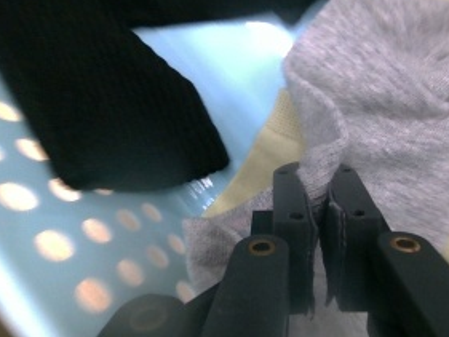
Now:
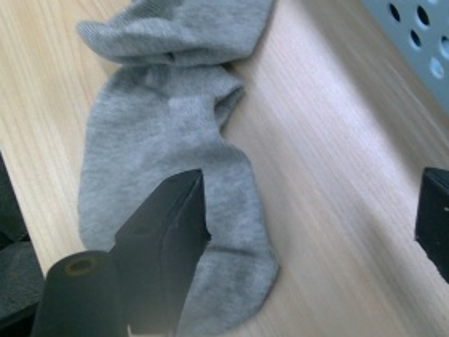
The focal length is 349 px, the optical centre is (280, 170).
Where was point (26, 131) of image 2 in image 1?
out of view
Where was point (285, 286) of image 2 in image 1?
out of view
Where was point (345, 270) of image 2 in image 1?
out of view
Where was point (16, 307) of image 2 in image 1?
out of view
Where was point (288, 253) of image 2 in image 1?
out of view
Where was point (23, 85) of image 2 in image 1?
out of view
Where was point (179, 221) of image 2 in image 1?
on the gripper
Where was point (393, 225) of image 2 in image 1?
out of view
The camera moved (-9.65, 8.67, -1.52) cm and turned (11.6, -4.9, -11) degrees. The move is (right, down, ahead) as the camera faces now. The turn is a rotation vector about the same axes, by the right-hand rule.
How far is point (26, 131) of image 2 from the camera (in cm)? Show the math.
In image 1: out of view, so can't triangulate
Estimated depth ≈ 19.0 cm
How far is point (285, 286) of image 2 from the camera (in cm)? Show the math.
In image 1: out of view, so can't triangulate
Estimated depth ≈ 15.3 cm
